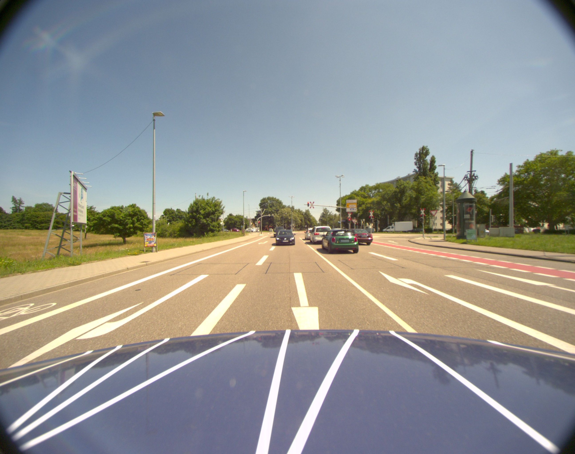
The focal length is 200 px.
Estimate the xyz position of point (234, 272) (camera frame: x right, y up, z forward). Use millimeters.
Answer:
(-2037, -1648, 7617)

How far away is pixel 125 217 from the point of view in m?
32.9

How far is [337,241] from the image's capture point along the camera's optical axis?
11485 mm

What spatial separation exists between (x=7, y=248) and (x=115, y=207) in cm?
1588

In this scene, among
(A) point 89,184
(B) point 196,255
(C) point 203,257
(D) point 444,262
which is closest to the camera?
(D) point 444,262

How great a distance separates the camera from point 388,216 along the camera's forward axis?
66.0 meters

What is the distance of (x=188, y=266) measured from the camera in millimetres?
9039

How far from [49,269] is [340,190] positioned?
4853 cm

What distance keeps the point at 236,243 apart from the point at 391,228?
50685 mm

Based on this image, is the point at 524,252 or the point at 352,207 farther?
the point at 352,207

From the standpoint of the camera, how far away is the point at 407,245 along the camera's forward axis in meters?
19.3

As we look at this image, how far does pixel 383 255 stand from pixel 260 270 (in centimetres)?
750

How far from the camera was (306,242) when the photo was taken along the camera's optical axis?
23032mm

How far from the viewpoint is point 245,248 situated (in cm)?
1713

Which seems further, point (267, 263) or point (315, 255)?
point (315, 255)

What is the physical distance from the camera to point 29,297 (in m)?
4.85

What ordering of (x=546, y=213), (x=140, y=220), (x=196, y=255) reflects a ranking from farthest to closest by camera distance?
(x=546, y=213), (x=140, y=220), (x=196, y=255)

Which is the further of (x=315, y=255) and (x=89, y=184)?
(x=89, y=184)

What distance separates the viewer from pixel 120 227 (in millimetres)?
32304

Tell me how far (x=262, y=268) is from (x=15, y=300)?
21.3 ft

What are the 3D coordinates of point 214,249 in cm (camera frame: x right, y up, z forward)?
(-606, -166, 1661)

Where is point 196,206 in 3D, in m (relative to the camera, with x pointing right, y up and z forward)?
(-23.08, 5.61, 50.65)

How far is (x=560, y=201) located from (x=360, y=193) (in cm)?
4689
